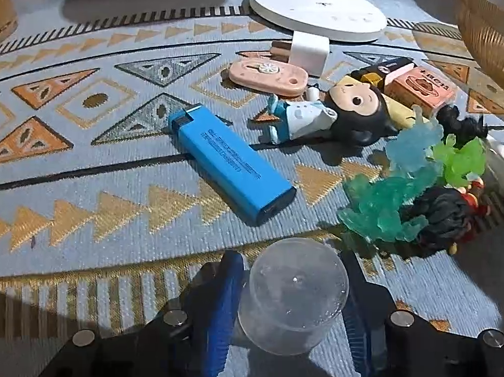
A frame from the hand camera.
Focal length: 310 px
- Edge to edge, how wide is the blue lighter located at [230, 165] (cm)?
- For the blue lighter located at [230, 165], the width is 2.7 cm.
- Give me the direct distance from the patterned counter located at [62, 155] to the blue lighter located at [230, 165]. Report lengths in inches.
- The distance separating the patterned counter located at [62, 155] and the blue lighter located at [230, 165] is roughly 4.1 in.
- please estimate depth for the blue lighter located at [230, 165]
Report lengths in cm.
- The depth of the blue lighter located at [230, 165] is 15.0 cm.
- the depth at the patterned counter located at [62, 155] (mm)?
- The depth of the patterned counter located at [62, 155] is 148 mm.
